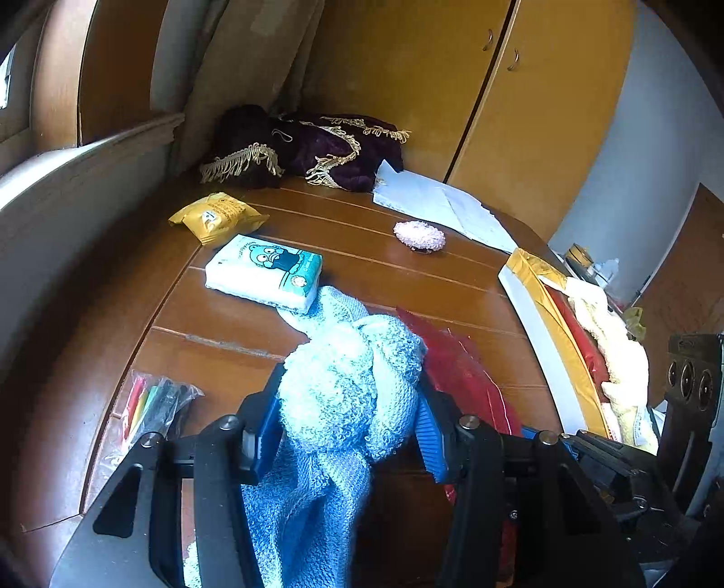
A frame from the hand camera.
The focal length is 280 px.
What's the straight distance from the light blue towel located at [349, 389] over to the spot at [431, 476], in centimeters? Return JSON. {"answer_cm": 9.2}
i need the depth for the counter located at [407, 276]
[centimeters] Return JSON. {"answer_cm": 26.2}
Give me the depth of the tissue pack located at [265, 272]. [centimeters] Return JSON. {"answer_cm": 17.7}
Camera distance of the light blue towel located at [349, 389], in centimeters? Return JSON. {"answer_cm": 8.7}
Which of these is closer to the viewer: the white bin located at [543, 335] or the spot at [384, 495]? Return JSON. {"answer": "spot at [384, 495]"}
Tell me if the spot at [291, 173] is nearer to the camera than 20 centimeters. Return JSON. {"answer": false}
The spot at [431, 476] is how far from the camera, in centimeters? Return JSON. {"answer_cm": 12.7}
